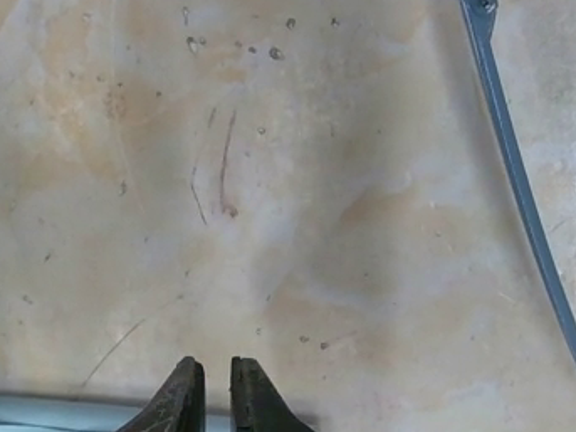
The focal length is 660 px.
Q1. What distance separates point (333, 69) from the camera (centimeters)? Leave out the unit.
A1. 15.9

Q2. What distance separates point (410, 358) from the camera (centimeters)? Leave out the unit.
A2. 17.2

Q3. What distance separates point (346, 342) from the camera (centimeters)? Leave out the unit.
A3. 17.5

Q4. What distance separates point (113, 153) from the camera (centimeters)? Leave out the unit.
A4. 17.6

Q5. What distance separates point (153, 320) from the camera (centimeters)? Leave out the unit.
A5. 18.6

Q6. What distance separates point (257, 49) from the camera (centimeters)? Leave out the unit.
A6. 16.1

